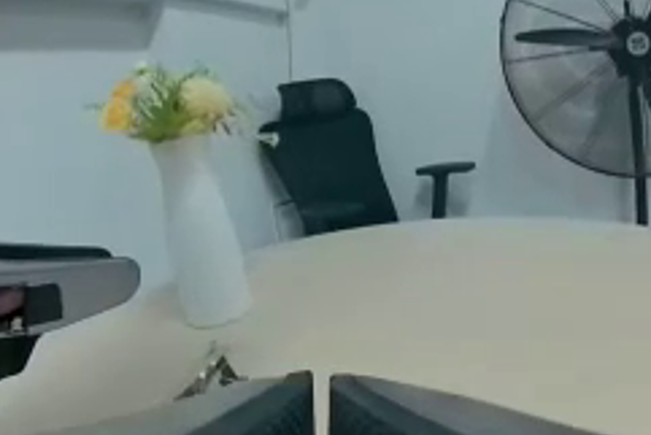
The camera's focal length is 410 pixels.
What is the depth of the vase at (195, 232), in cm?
53.2
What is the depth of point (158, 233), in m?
1.279
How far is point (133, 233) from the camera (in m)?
1.201
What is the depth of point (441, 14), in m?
1.585
